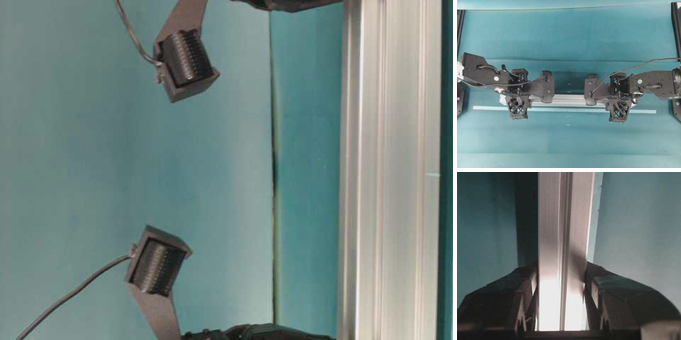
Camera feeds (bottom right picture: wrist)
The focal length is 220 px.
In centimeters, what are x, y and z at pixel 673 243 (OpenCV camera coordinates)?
(9.7, -1.0, 19.9)

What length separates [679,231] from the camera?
194 mm

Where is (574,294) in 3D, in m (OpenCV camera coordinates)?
(0.006, 0.025, 0.139)

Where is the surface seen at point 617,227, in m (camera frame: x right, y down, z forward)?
(0.045, -0.023, 0.193)

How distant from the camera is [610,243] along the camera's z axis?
199 mm

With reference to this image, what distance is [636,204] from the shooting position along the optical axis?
0.185 m

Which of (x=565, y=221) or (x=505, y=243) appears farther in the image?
(x=505, y=243)

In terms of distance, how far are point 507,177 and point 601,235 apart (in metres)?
0.092

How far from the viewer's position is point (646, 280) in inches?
8.39

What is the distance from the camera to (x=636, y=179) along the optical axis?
178 millimetres

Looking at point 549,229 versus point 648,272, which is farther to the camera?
point 648,272

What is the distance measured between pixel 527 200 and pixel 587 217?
0.246 feet

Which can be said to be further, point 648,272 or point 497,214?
point 648,272

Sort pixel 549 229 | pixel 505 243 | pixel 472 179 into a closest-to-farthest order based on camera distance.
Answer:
1. pixel 549 229
2. pixel 472 179
3. pixel 505 243

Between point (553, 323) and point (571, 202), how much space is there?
0.078 m

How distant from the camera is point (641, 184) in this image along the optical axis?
0.179 m

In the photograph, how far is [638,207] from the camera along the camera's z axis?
0.612ft

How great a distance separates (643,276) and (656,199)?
73 mm

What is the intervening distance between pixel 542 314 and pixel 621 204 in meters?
0.110

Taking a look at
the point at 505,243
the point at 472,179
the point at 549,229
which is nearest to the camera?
the point at 549,229

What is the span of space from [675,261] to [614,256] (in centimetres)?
5.8

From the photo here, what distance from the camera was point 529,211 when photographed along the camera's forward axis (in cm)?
18.6

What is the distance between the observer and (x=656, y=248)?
0.658 feet
